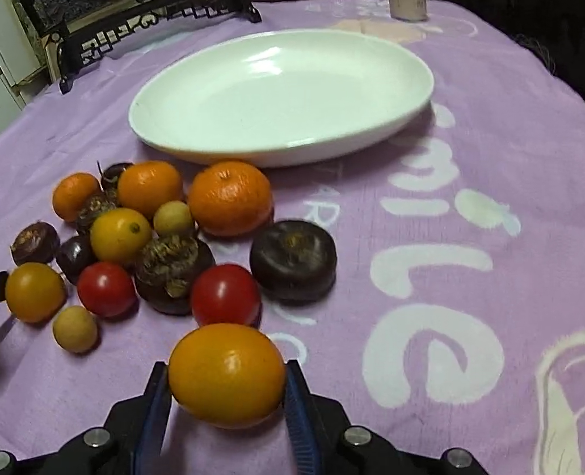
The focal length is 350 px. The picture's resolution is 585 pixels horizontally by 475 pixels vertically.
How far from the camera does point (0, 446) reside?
0.340ft

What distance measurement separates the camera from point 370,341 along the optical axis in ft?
0.47

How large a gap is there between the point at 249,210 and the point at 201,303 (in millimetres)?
58

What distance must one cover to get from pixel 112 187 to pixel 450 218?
21.3 cm

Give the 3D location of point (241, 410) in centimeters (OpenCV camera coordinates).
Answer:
(-1.4, 5.1, 9.3)

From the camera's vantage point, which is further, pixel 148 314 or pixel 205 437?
pixel 148 314

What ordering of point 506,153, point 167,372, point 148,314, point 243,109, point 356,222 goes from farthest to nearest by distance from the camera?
point 243,109, point 506,153, point 356,222, point 148,314, point 167,372

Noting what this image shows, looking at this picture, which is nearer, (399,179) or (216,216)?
(216,216)

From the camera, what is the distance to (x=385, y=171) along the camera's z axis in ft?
0.71

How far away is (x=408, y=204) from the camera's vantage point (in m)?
0.19

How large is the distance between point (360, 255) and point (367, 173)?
6.6 cm

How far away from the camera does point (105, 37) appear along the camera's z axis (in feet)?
1.72

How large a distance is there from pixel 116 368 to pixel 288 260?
0.316 feet

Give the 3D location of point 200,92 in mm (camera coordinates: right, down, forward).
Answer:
(-86, -148, 320)

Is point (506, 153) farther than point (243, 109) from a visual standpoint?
No

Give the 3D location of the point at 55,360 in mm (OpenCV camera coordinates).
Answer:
(-123, 63, 144)

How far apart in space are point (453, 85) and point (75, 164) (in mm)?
367

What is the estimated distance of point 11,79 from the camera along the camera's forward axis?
1039mm

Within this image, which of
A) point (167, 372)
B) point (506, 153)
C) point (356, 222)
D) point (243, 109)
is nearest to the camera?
point (167, 372)

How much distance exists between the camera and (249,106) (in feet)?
0.94

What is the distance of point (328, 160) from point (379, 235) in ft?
0.24

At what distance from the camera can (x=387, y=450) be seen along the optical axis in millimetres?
68

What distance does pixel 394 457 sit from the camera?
0.07 metres
